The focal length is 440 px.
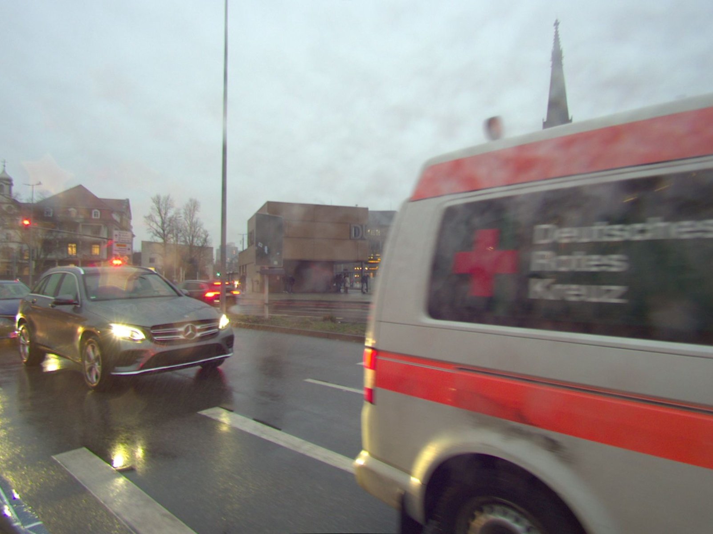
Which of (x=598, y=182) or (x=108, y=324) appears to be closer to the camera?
(x=598, y=182)

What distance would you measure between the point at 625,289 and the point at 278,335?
32.2 feet

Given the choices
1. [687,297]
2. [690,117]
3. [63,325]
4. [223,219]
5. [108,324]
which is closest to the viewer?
[687,297]

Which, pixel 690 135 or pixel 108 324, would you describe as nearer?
pixel 690 135

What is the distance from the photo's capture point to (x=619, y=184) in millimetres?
1586

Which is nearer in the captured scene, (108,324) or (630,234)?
(630,234)

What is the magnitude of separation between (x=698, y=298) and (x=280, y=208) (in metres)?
36.7

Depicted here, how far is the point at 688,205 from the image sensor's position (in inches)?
50.9

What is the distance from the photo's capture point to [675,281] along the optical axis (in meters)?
1.51

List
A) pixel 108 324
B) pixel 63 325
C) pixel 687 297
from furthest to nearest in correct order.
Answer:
pixel 63 325 → pixel 108 324 → pixel 687 297

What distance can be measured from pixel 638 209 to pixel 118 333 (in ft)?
18.9

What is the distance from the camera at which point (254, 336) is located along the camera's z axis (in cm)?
1071

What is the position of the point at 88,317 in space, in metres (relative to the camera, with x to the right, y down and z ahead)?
(-3.44, 0.64, 5.63)

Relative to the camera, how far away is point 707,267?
1438 mm

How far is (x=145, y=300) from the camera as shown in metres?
6.46

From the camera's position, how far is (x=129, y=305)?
5.90 m

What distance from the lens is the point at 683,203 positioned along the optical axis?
1.28 m

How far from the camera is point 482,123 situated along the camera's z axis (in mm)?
2039

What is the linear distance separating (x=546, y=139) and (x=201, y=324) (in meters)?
5.33

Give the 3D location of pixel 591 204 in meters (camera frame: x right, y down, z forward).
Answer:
(0.83, -0.21, 1.59)

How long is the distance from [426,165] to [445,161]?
0.11m

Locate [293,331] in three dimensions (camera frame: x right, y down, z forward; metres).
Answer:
(-1.54, 1.53, 10.85)

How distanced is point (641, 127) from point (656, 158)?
159 mm
